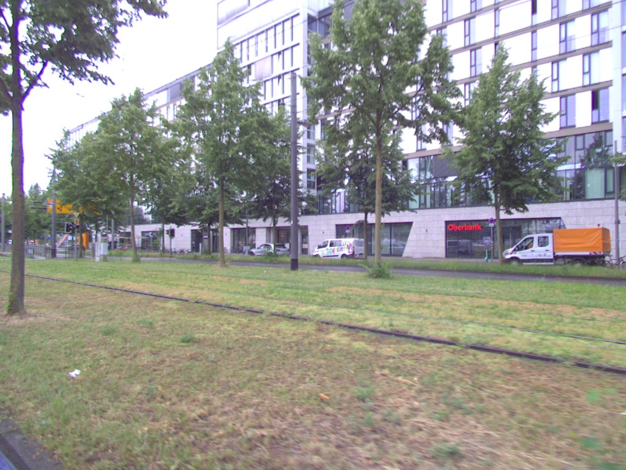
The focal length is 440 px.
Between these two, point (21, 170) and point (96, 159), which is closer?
point (21, 170)

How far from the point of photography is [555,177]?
71.8 ft

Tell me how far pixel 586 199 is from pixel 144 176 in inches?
1277

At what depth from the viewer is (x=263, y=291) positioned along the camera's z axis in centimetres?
1241

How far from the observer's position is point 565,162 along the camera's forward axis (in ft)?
71.4

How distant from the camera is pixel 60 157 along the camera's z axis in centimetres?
3593

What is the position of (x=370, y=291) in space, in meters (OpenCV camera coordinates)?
(1.61, 1.49, 12.17)

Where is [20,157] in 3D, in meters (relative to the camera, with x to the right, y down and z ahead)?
(-5.30, -1.37, 8.40)

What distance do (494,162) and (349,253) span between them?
578 inches

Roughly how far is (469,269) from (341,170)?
35.8 ft

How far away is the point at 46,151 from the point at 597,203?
42.8 meters

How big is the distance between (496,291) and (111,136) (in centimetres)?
2492

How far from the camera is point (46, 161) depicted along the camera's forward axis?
35.7m

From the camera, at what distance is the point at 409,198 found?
31.2 m

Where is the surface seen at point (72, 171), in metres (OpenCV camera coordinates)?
(-18.92, -4.88, 36.17)

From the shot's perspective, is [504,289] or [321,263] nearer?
[504,289]

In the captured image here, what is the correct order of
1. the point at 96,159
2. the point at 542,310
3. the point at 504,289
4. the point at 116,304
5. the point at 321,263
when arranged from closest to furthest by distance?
the point at 542,310 → the point at 116,304 → the point at 504,289 → the point at 96,159 → the point at 321,263

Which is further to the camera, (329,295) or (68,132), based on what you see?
(68,132)

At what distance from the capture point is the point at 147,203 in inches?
2087

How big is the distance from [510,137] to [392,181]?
30.6 feet

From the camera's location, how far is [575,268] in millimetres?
21075

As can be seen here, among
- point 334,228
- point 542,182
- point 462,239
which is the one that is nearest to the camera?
point 542,182

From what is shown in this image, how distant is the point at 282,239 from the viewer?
62.8m
